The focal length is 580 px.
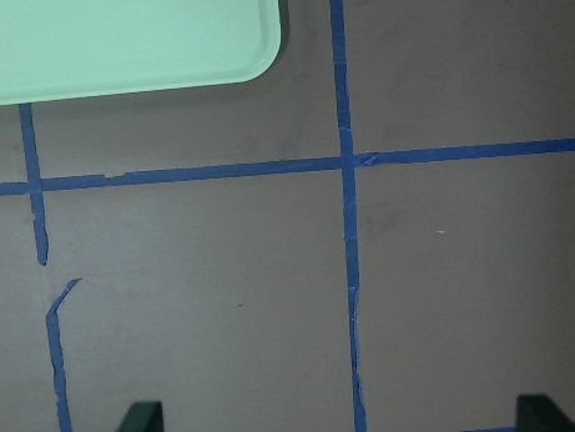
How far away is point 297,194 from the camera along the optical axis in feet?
1.50

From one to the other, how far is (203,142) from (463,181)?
0.21 meters

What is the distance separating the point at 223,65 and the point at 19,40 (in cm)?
15.2

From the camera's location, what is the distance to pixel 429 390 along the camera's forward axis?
1.604 ft

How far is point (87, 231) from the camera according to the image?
1.501 feet

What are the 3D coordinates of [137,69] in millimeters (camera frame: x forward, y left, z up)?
(436, 113, 111)

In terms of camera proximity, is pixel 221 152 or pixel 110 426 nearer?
pixel 221 152

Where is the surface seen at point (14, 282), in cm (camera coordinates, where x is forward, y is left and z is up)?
(46.3, 21.7, -5.3)

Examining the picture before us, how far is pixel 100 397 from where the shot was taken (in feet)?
1.58

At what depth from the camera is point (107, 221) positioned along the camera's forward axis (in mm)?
457

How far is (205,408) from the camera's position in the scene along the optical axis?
48.6cm

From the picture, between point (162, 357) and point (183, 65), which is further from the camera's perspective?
point (162, 357)

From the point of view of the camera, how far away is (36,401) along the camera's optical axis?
0.48m

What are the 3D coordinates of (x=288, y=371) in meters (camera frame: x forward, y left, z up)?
(0.482, -0.001, -0.128)

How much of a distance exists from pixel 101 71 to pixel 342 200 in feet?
0.69

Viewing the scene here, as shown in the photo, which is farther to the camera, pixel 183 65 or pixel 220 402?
pixel 220 402

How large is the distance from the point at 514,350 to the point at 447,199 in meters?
0.14

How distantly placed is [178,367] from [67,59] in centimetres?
25.7

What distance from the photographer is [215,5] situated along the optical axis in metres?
0.43

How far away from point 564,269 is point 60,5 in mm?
445

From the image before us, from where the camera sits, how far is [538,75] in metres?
0.45
